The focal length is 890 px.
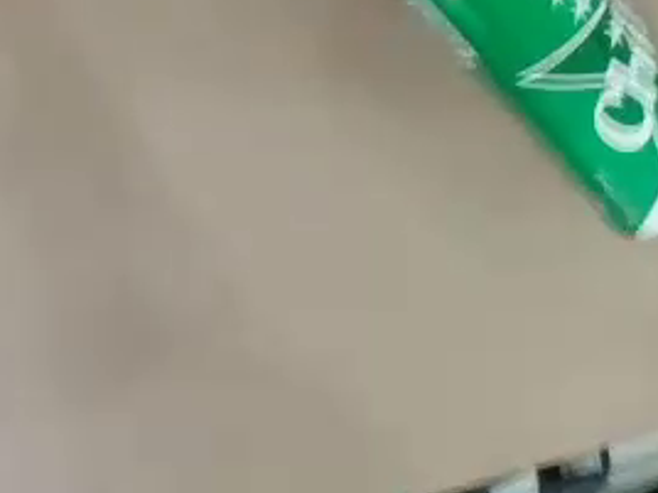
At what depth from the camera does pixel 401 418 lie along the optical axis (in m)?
0.425

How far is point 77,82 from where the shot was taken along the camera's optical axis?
0.326 meters

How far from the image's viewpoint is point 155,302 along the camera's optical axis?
1.281 ft

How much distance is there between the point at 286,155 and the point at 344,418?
5.83 inches

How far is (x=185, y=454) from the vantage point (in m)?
0.451

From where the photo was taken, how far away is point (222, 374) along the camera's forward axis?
414 millimetres

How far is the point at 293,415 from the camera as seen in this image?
42.8 centimetres

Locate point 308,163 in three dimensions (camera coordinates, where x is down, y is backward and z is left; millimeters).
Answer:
(-32, -343, 8)

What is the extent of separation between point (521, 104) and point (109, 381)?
25.1cm

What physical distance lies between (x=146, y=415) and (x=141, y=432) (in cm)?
1.5

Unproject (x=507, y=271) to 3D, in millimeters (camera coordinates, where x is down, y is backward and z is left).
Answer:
(10, -368, -74)

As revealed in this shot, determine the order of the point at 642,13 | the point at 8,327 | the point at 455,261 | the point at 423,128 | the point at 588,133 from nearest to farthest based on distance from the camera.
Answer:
the point at 588,133 → the point at 642,13 → the point at 423,128 → the point at 455,261 → the point at 8,327

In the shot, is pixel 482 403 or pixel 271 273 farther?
pixel 482 403

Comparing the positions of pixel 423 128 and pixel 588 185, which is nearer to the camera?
pixel 588 185

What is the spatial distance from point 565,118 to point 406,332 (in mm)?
152

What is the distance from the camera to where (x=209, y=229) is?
0.364 metres

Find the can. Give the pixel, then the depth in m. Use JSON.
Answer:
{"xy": [558, 42], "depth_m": 0.251}

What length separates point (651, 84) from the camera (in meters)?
0.263
